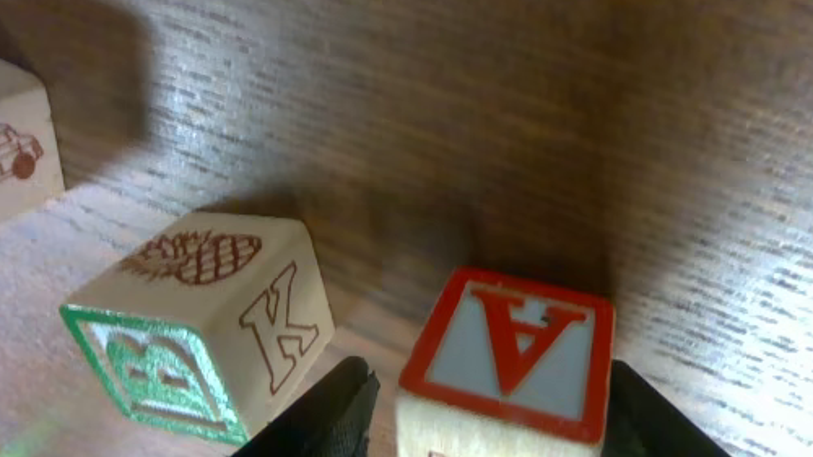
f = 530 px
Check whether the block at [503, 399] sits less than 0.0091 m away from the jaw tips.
Nope

